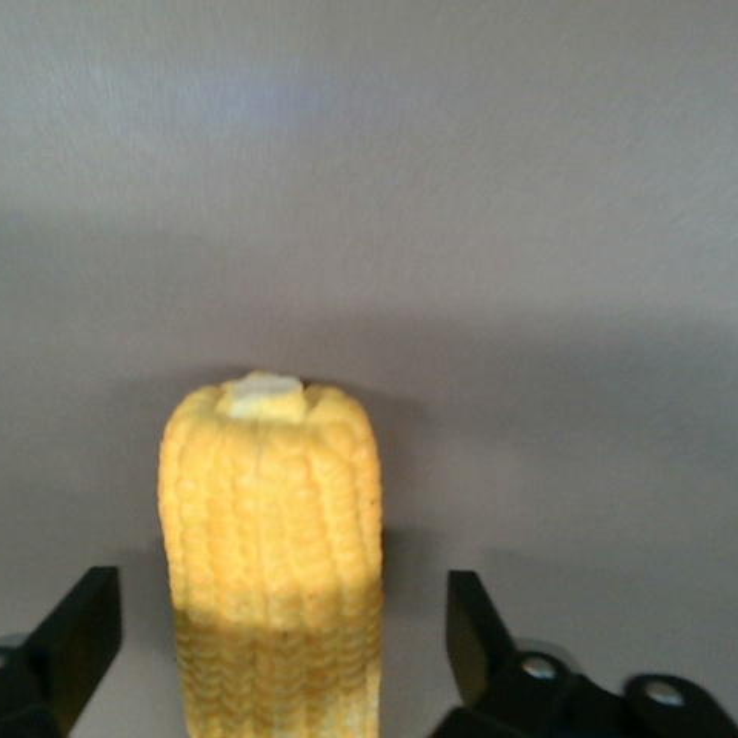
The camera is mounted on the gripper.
Prompt: Q: Based on the wrist camera image, which vertical direction must the end effector shift to point directly at the corn at pixel 271,538?
Response: Up.

